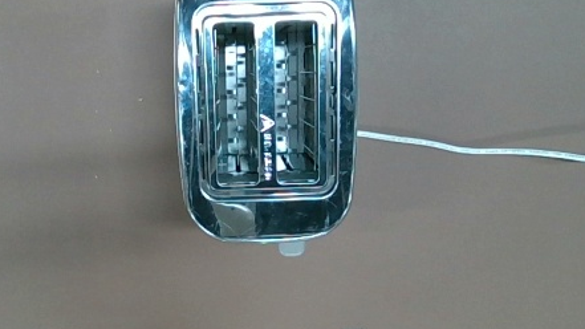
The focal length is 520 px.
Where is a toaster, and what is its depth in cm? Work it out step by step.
Pixel: (263, 106)
Opposite edges: (176, 99), (357, 95)
Span in the image = √((357 − 176)² + (99 − 95)²) = 181 px
Actual span ≈ 15.3 cm
Depth = focal length × actual span ÷ span in the image = 520 × 15.3 ÷ 181 = 44.0 cm
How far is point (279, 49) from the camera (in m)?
0.468
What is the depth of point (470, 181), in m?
0.625
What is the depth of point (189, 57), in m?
0.431
